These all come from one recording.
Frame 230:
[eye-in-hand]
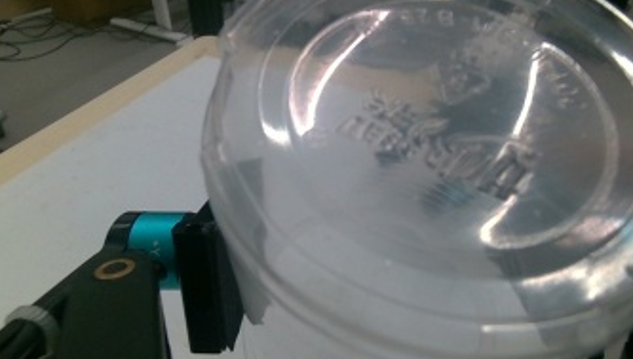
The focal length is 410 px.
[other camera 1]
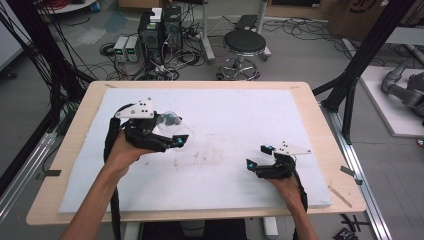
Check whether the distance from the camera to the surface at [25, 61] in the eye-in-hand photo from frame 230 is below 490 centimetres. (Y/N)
Y

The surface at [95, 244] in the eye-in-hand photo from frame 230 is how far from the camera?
36 centimetres

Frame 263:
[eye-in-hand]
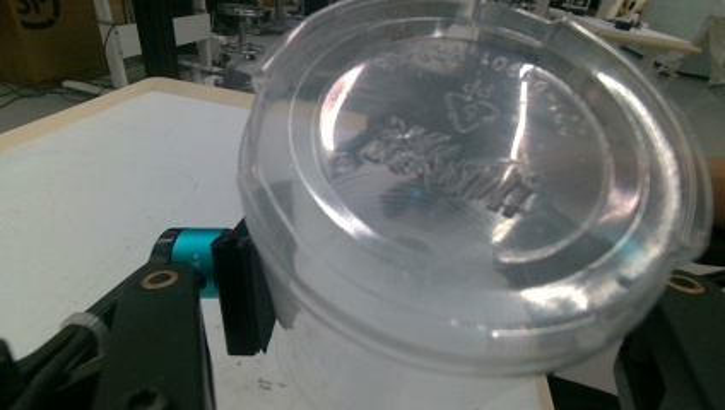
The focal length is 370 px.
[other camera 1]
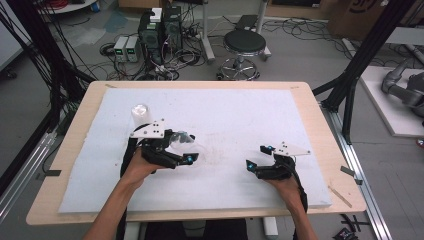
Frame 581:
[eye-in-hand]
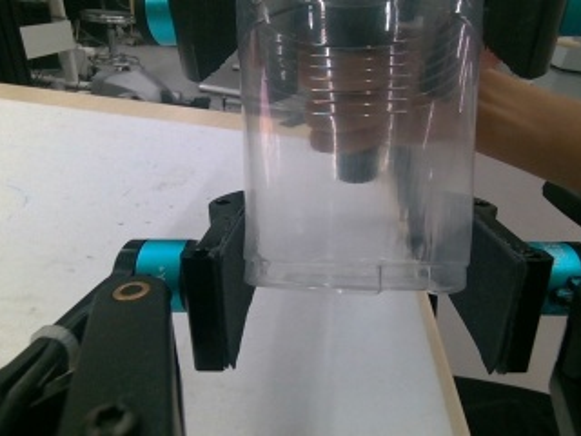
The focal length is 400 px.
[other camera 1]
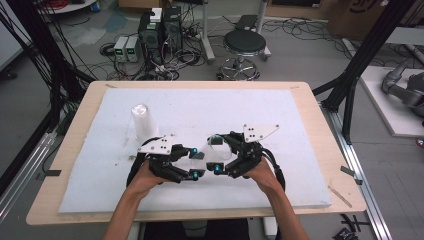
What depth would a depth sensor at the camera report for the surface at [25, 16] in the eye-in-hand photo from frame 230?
236 centimetres

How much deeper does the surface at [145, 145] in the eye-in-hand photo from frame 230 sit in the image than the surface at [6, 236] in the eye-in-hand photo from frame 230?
11 centimetres

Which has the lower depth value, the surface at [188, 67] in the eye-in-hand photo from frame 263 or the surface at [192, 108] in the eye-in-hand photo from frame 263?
The surface at [192, 108] in the eye-in-hand photo from frame 263

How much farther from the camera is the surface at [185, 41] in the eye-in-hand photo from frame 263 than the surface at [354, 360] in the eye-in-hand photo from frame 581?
202 centimetres

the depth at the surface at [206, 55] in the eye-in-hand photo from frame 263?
251 centimetres

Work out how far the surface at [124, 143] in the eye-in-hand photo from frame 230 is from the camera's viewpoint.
47 centimetres

